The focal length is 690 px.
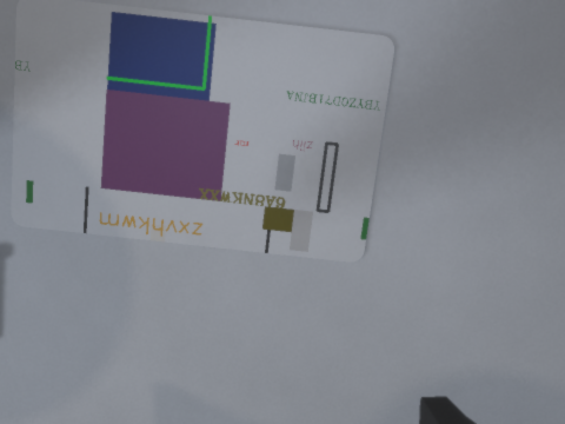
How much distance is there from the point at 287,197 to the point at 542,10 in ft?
0.234

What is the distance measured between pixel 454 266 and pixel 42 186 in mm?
102

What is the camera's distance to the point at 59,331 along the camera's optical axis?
0.570 feet

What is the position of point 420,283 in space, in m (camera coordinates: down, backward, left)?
(0.018, -0.172, -0.034)

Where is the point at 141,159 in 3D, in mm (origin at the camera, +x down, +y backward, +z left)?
(-12, -163, 33)

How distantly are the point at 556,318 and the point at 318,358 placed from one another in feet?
0.197

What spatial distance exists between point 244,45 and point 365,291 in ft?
0.218

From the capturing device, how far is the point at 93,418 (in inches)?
7.07

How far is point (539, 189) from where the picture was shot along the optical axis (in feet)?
0.548

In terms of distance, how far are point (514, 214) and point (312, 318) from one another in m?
0.055

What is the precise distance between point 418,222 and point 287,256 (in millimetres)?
33

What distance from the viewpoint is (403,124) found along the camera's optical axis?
0.535ft

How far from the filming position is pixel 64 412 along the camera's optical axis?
0.179m

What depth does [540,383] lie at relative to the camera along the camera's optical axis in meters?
0.179

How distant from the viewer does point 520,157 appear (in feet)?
0.542

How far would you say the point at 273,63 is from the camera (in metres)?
0.158

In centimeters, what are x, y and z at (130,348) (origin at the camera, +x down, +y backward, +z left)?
(3.5, -17.5, 3.9)

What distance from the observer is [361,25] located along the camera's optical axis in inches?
6.21
